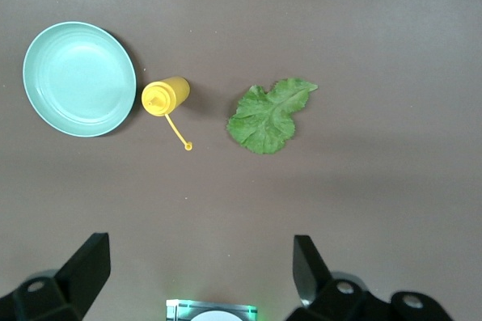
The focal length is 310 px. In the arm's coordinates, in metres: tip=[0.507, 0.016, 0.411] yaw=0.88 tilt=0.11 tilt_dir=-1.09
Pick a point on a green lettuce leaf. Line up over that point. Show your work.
Green lettuce leaf: pixel (261, 126)
Spot straight below the gripper: (226, 112)
Gap right in the picture ≈ 0.063 m
Gap up in the picture ≈ -0.024 m
Picture right, in the arm's axes = (cos(yaw), sin(yaw)) = (cos(0.88), sin(0.88)) = (0.637, 0.771)
Picture up, in the arm's axes = (-sin(yaw), cos(yaw)) = (-0.771, 0.637)
Move = gap right * picture right + gap up * picture up = 0.063 * (0.637, 0.771) + (-0.024) * (-0.771, 0.637) = (0.059, 0.033) m
New position = tip + move = (0.507, 0.016) + (0.059, 0.033) = (0.566, 0.049) m
Distance to move = sqrt(0.059^2 + 0.033^2) = 0.068 m
Lined up before moving (within 0.02 m)? 0.068 >= 0.02, so no
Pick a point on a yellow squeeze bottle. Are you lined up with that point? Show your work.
Yellow squeeze bottle: pixel (164, 95)
Spot straight below the gripper: (226, 112)
Gap right in the picture ≈ -0.076 m
Gap up in the picture ≈ 0.049 m
Picture right, in the arm's axes = (cos(yaw), sin(yaw)) = (cos(0.88), sin(0.88)) = (0.637, 0.771)
Picture up, in the arm's axes = (-sin(yaw), cos(yaw)) = (-0.771, 0.637)
Move = gap right * picture right + gap up * picture up = -0.076 * (0.637, 0.771) + 0.049 * (-0.771, 0.637) = (-0.086, -0.027) m
New position = tip + move = (0.507, 0.016) + (-0.086, -0.027) = (0.421, -0.011) m
Distance to move = sqrt((-0.086)^2 + (-0.027)^2) = 0.090 m
Lined up (within 0.02 m)? 0.090 >= 0.02, so no
